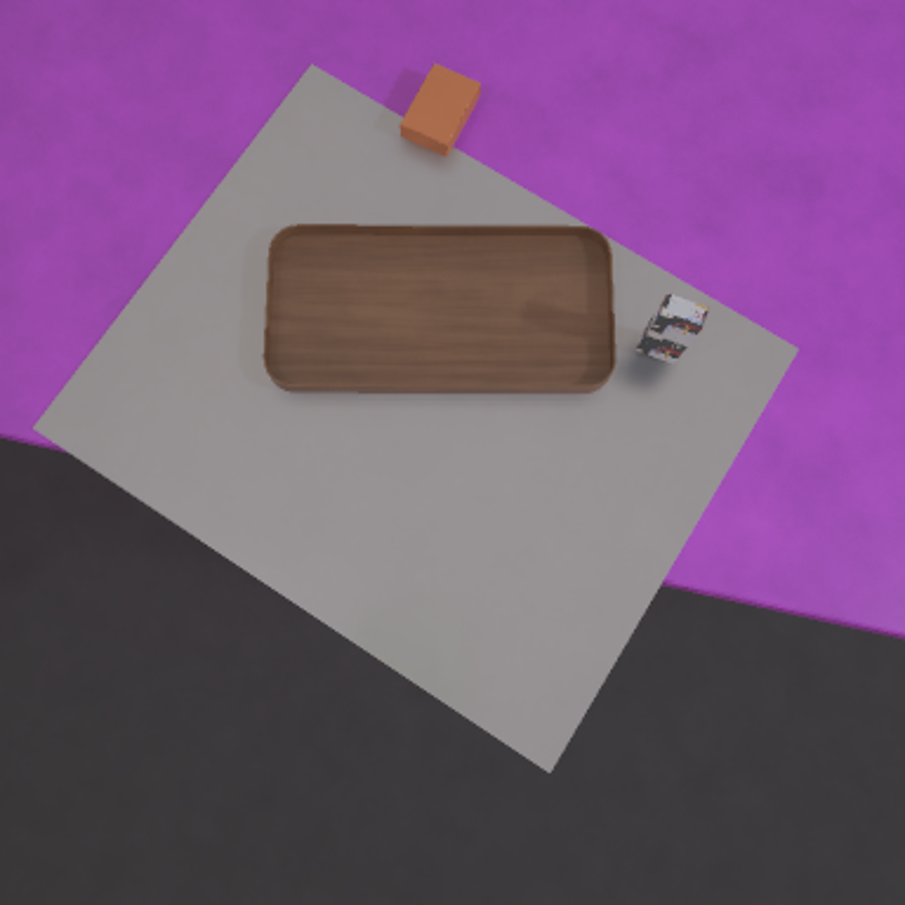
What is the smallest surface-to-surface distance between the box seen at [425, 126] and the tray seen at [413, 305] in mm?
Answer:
69
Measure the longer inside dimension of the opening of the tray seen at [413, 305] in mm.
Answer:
269
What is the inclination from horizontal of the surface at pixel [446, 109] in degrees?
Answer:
1
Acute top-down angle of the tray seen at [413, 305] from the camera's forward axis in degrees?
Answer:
87
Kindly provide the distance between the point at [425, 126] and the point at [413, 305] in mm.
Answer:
150
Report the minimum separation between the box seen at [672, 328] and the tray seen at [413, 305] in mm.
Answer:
19
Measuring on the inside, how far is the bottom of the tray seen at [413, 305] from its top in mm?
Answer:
15
